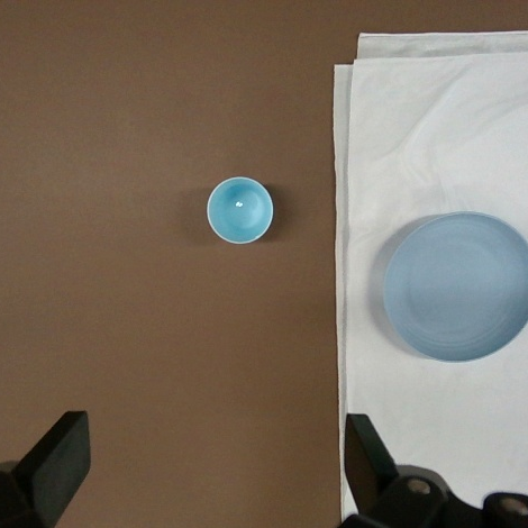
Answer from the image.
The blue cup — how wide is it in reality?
0.083 meters
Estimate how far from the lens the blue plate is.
0.567 meters
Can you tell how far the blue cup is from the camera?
0.570 meters
